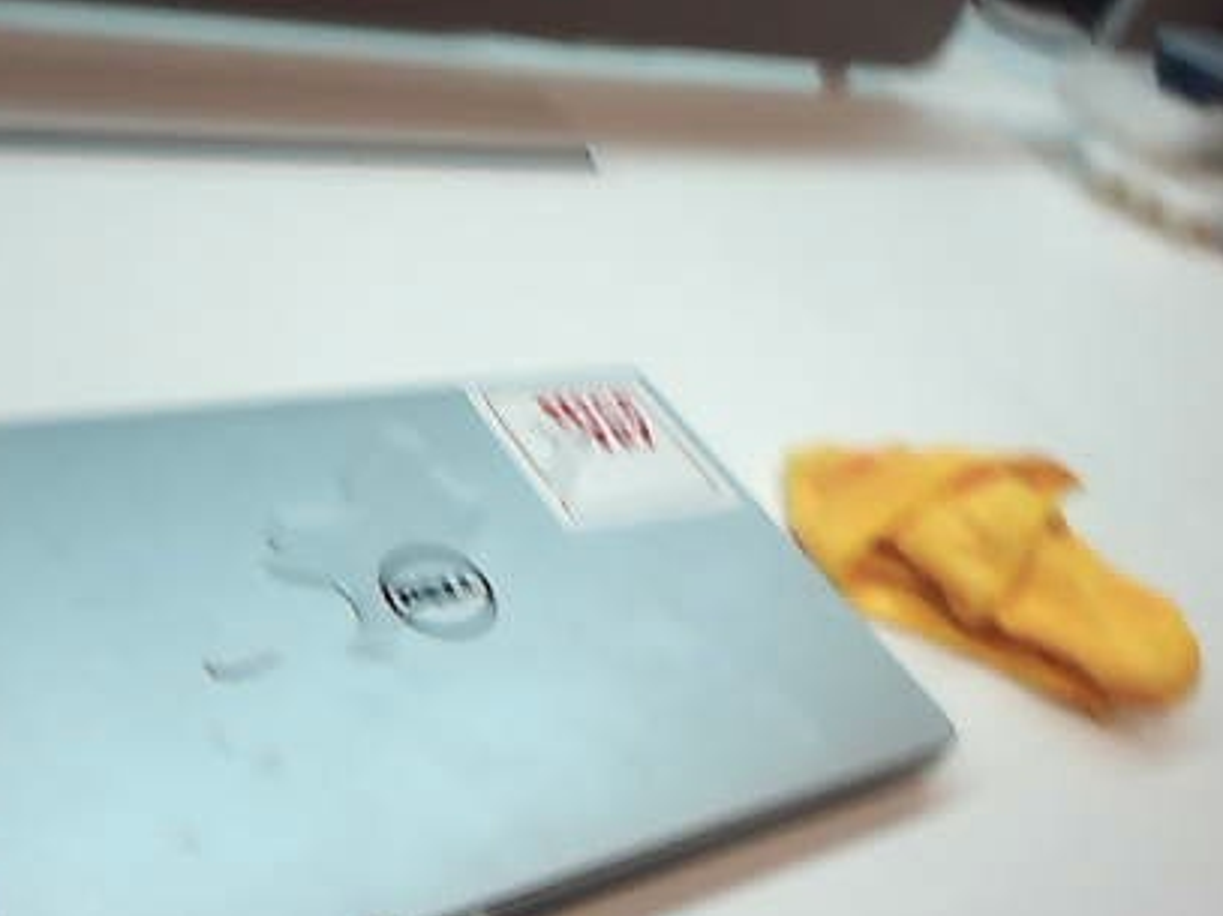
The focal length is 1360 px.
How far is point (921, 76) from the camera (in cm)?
120.8
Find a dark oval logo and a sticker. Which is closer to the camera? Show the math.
Dark oval logo: at (434, 587), depth ≈ 46.6 cm
Sticker: at (593, 442), depth ≈ 56.7 cm
Comparison: 46.6 < 56.7
Closer to the camera: dark oval logo
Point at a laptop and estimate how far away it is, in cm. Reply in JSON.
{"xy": [274, 677], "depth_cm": 41.4}
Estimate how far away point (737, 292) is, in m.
0.76
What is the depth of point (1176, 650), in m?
0.55
